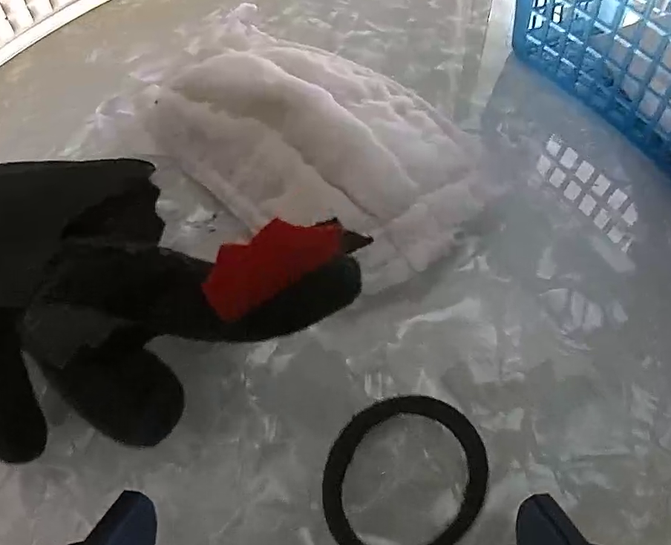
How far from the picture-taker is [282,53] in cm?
17.4

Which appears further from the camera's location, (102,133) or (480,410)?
(102,133)

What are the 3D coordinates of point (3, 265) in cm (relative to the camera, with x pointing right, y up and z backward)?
(-8.8, 0.7, -9.8)

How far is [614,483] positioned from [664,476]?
2.1 centimetres

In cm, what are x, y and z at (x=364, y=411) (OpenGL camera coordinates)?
(0.8, -3.7, -11.8)

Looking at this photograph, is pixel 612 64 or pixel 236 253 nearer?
pixel 236 253

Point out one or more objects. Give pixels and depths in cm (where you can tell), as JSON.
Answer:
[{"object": "white fluffy cloth", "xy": [319, 142], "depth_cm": 13.6}, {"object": "black hair band", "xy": [404, 480]}]

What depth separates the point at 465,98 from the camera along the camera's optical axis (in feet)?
0.626

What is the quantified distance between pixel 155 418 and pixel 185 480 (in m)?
0.025

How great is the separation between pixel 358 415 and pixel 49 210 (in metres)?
0.104

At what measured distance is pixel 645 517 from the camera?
9.8 centimetres

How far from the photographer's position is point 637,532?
9.7 cm

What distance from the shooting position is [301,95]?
0.143 m

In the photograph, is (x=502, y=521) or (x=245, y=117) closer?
(x=502, y=521)

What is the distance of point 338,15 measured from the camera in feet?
0.772

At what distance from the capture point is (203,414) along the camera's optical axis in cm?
11.9

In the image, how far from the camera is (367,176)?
13.0cm

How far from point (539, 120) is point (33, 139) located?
0.246 meters
